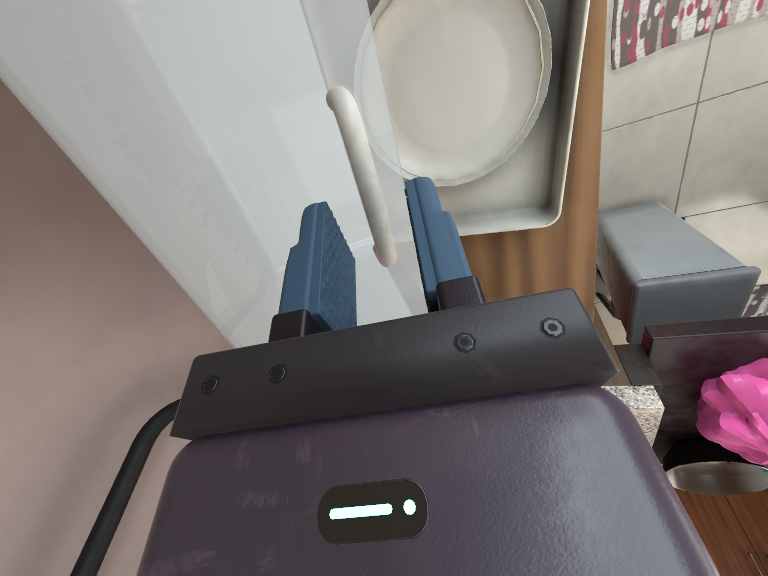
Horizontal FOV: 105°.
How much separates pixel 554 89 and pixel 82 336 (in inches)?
21.27

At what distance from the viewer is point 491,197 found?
0.430m

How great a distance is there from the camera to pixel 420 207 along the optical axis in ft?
0.327

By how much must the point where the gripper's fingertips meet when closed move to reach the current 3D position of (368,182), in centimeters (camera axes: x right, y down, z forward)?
(-0.4, -2.0, 0.2)

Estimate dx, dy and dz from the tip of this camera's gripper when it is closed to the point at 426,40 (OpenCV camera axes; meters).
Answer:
(0.048, -0.233, 0.181)

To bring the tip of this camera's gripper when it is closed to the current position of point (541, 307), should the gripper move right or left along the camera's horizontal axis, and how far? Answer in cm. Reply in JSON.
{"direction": "right", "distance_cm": 3.7}

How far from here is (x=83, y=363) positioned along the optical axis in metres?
0.259

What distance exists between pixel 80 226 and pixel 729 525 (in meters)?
3.577

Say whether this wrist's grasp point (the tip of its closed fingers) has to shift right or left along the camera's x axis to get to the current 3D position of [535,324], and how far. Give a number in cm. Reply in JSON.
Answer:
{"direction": "right", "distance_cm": 3.5}

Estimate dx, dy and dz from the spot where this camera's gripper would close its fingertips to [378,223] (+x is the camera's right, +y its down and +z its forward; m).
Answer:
(0.001, -0.004, 0.015)

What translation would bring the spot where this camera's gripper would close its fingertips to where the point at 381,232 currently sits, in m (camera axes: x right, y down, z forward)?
(0.002, 0.000, 0.018)

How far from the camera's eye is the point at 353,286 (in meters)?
0.130

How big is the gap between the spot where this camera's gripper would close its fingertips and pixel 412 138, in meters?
0.298

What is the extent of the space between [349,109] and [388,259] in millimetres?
70

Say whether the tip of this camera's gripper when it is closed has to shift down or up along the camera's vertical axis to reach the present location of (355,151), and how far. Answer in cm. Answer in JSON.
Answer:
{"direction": "up", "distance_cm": 3.0}

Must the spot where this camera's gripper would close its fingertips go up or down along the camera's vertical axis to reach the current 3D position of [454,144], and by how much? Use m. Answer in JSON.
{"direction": "up", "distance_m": 0.153}

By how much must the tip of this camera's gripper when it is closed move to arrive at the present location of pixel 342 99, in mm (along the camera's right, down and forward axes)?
(-13, -47, -13)

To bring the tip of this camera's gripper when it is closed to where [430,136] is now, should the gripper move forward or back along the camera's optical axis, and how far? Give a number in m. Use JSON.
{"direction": "forward", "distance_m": 0.240}

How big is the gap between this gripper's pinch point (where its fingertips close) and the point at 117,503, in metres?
0.297

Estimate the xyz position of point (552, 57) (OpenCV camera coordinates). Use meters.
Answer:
(0.182, -0.249, 0.318)
